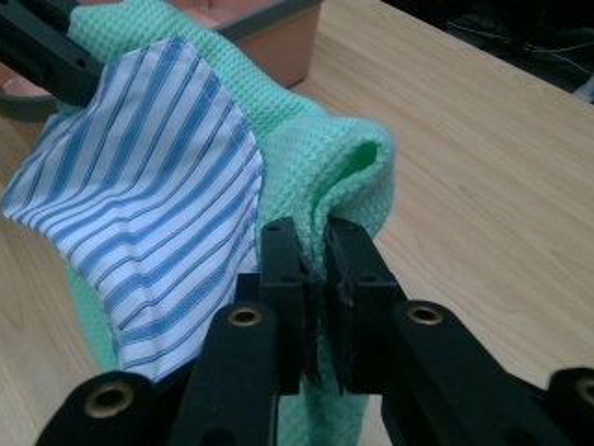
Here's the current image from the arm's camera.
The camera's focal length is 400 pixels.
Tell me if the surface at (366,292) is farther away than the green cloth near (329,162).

No

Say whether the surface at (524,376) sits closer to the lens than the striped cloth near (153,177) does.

No

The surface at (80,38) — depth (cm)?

13.1 centimeters

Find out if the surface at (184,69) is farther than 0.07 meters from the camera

Yes

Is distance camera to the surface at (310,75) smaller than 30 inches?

Yes

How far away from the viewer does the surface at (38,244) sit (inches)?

10.1 inches

